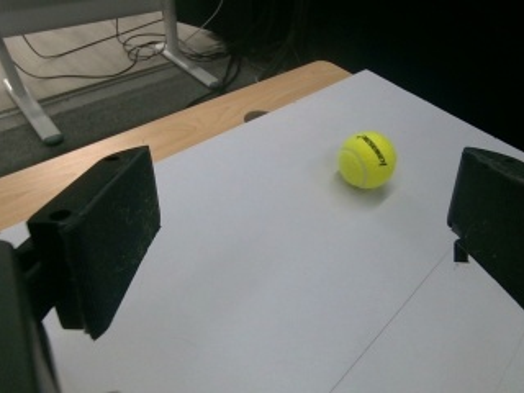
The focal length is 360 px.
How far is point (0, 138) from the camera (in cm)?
139.3
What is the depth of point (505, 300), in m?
0.343
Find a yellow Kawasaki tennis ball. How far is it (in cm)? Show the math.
Position in the image: (367, 156)
Opposite edges: (338, 159), (395, 159)
Apparent size = 395 - 338 = 57 px
Physical size: about 6.3 cm
Depth = focal length * physical size / apparent size = 360 * 6.3 / 57 = 39.8 cm
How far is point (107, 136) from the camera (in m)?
1.481
